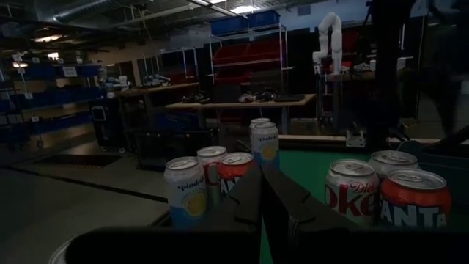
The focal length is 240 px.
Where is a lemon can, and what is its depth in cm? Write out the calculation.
Pixel: (185, 178)
Edges: (167, 195), (206, 189)
Span in pixels = √((206 - 167)² + (195 - 189)²) = 39 px
Real span ≈ 6.0 cm
Distance from the camera = focal length × real span / span in pixels = 240 × 6.0 / 39 = 36.9 cm
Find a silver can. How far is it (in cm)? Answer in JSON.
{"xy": [388, 160], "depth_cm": 31.5}
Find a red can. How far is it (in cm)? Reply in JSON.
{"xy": [237, 162], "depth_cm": 37.4}
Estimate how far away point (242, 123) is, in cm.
370.8
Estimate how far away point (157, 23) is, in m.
4.68
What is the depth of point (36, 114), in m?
4.08
